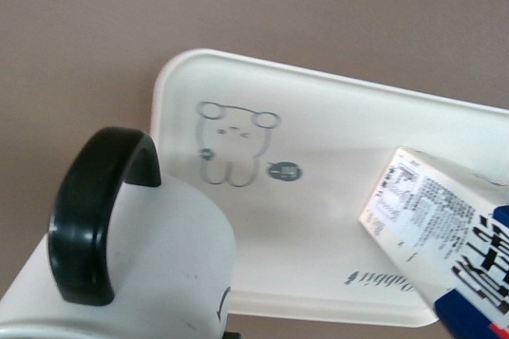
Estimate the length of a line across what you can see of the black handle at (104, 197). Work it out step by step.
True size ~ 5.6 cm
Edge pixels: (63, 298), (132, 129)
Size in the image = sqrt((132 - 63)**2 + (298 - 129)**2) = 183 px
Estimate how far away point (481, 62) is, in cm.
26.8
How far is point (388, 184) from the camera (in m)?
0.296
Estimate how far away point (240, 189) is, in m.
0.297
